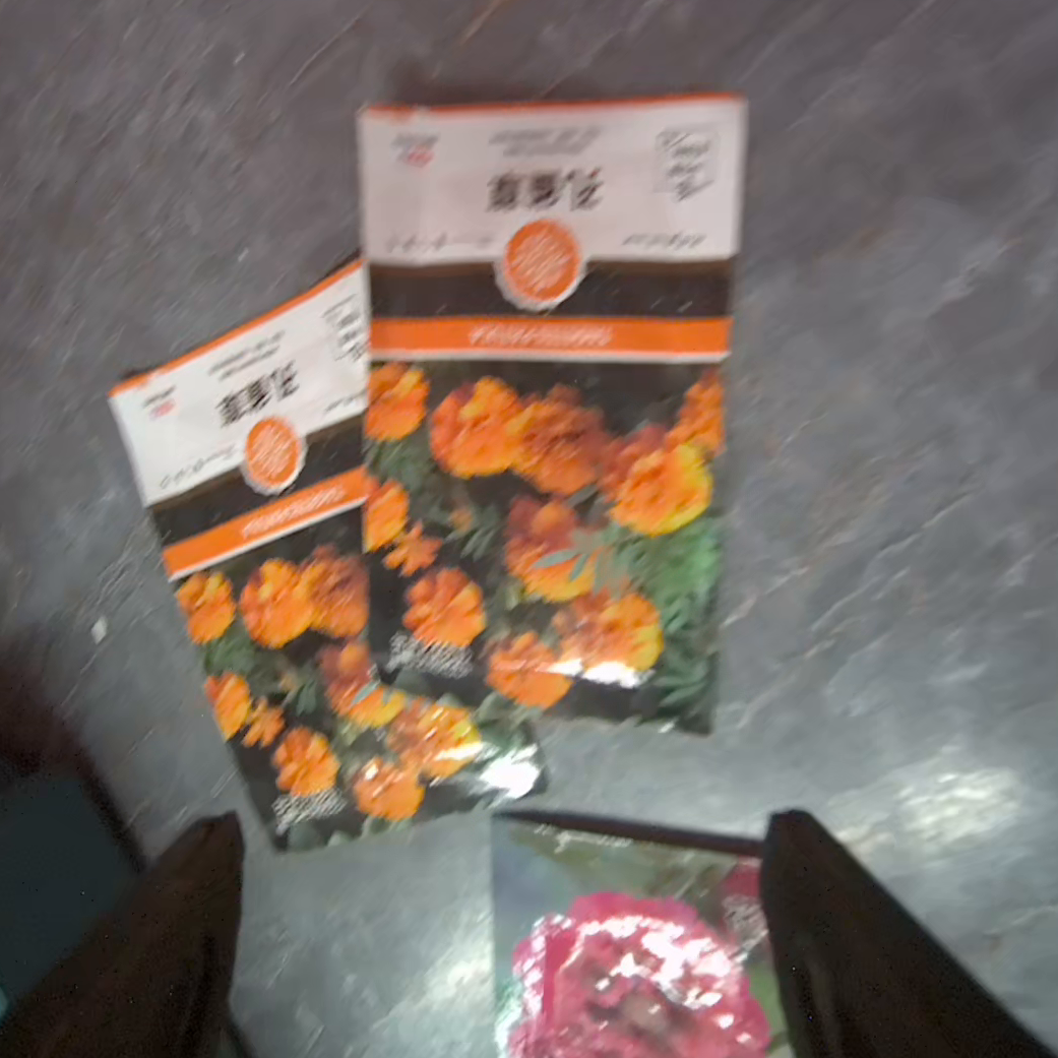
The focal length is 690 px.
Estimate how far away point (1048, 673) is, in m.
0.182
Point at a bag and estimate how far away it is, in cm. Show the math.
Pixel: (547, 220)
Endpoints: (366, 414), (722, 414)
Apparent size = 722 - 366 = 356 px
Actual size: about 10.9 cm
Depth = focal length * actual size / apparent size = 690 * 10.9 / 356 = 21.1 cm
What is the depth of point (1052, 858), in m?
0.185
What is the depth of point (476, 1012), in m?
0.239
